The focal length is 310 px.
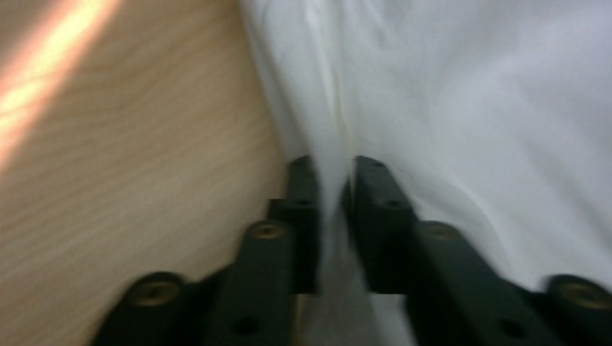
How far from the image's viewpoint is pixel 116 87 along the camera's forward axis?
0.143 metres

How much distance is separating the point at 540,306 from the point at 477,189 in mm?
84

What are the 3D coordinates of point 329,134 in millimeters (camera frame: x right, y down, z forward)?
(9, -15, 119)

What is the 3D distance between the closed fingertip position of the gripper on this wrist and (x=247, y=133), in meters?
0.053

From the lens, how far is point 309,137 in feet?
0.382

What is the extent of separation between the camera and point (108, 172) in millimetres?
134

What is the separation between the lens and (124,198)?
0.133 meters

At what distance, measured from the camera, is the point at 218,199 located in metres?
0.136

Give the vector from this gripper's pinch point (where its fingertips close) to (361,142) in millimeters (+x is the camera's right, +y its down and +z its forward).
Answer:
(14, -21, 22)

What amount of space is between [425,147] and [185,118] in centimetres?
10.7

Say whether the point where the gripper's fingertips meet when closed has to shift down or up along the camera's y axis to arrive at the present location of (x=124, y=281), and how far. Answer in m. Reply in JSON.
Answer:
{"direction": "down", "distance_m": 0.036}

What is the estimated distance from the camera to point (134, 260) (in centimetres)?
12.8

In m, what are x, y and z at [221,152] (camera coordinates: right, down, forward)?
(-0.038, -0.010, 0.140)

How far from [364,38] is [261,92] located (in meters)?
0.057

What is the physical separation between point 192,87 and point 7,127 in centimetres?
8.1

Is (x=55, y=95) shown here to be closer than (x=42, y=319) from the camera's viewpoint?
No

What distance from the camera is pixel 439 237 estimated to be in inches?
2.75

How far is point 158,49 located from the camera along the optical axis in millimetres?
151

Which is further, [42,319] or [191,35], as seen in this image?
[191,35]

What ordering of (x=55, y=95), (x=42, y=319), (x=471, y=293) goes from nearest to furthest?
(x=471, y=293) → (x=42, y=319) → (x=55, y=95)

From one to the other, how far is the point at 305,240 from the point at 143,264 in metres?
0.085

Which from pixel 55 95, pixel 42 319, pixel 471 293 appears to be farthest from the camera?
pixel 55 95

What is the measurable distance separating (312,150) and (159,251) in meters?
0.077

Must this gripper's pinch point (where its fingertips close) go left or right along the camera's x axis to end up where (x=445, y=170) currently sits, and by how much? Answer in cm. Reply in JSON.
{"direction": "right", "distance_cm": 5.1}

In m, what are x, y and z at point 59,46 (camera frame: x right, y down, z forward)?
(-0.120, -0.062, 0.151)

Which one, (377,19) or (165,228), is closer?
(165,228)

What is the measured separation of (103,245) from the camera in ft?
0.420
